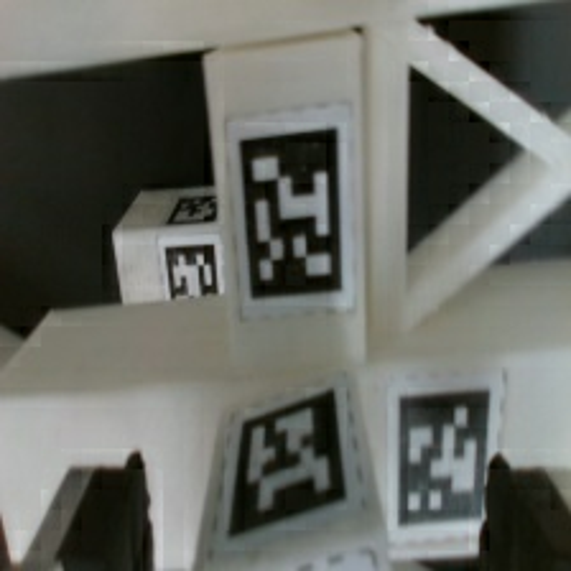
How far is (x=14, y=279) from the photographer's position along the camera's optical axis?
196mm

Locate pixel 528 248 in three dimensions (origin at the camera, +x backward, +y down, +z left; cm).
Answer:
(-18.4, -0.8, -10.9)

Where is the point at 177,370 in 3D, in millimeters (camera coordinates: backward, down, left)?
(-101, 13, 28)

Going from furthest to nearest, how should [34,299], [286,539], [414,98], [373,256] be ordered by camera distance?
[34,299]
[414,98]
[373,256]
[286,539]

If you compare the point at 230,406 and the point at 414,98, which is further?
the point at 414,98

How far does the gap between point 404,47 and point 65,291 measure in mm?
176

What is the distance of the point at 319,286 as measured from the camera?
0.306ft

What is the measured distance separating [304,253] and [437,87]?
10.9 centimetres

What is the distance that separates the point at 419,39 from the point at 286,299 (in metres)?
0.04

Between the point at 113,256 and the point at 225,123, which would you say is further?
the point at 113,256

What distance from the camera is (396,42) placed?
3.31 inches

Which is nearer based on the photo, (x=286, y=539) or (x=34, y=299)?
(x=286, y=539)

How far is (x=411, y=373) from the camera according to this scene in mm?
96

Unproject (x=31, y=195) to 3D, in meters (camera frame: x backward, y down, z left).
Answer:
(-0.187, -0.022, 0.119)

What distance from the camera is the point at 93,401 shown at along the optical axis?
0.10 m

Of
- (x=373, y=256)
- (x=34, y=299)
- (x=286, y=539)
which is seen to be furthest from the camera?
(x=34, y=299)

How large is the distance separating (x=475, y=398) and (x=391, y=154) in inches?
1.53

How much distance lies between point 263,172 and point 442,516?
67 millimetres

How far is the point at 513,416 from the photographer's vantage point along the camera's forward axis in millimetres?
96

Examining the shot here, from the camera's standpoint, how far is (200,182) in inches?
7.21

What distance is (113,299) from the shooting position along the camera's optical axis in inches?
7.70

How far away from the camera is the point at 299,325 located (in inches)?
3.73
